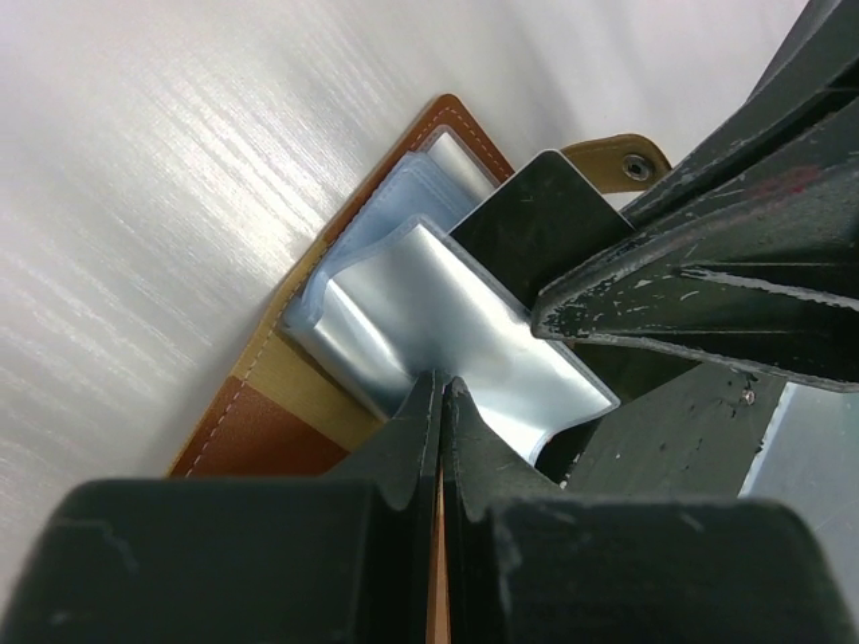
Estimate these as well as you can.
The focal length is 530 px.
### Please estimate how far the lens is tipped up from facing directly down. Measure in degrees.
approx. 33°

